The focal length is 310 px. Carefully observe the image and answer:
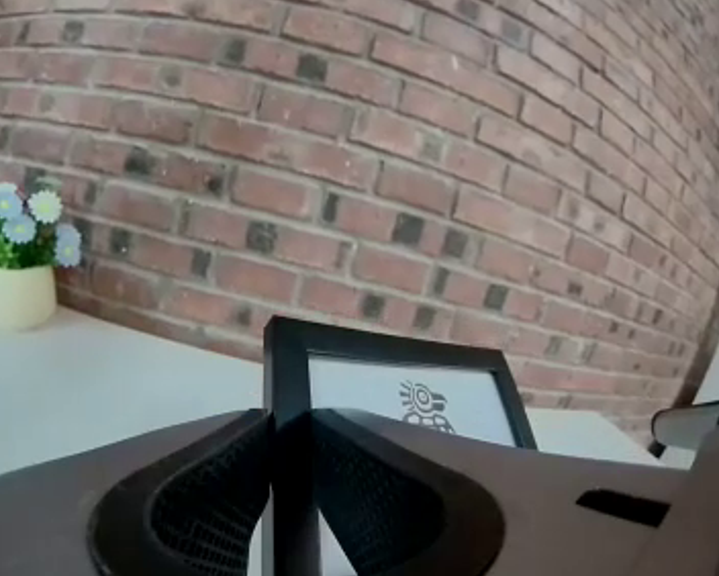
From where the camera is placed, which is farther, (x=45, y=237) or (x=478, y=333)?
(x=478, y=333)

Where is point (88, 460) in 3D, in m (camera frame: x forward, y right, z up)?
(0.052, -0.063, -0.045)

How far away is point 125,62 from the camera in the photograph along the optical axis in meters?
0.266

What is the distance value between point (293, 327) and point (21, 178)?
504 millimetres

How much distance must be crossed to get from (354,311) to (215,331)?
0.199 metres

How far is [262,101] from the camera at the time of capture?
1.092 feet

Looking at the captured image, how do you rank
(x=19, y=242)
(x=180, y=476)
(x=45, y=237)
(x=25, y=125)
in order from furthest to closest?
(x=25, y=125)
(x=45, y=237)
(x=19, y=242)
(x=180, y=476)

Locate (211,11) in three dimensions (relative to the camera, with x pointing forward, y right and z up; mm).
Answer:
(278, -172, 363)

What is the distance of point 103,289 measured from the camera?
1.122 ft

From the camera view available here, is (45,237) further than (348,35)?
No

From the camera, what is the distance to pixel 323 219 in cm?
39.6

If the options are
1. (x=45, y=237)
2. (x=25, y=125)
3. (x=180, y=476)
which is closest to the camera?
(x=180, y=476)

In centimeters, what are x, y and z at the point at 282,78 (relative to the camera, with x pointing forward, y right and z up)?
(33.1, -8.6, 26.5)

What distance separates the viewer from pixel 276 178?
0.365m

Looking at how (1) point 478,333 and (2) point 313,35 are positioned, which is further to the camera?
(1) point 478,333

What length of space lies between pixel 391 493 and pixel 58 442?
0.846 ft

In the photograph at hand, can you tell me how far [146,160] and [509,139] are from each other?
516 mm

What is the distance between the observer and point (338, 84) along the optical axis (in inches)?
13.80

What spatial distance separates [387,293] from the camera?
0.446m

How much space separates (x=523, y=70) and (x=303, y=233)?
0.425 m

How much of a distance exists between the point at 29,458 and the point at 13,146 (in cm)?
44.9

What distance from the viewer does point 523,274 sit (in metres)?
0.497

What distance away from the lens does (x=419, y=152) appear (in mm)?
402
